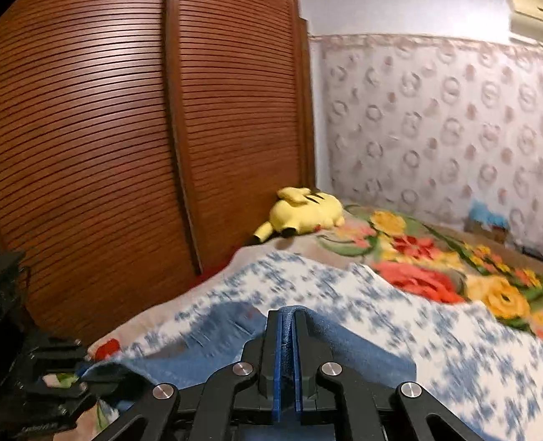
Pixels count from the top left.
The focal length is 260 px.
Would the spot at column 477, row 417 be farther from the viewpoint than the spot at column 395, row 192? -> nope
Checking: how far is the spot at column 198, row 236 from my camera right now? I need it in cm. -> Somewhere near 94.8 centimeters.
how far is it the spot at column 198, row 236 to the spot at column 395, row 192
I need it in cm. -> Roughly 156.3 centimeters in a straight line.
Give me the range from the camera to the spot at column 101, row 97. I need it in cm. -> Around 59.6 centimeters.
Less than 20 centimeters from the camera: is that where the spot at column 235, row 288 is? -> nope
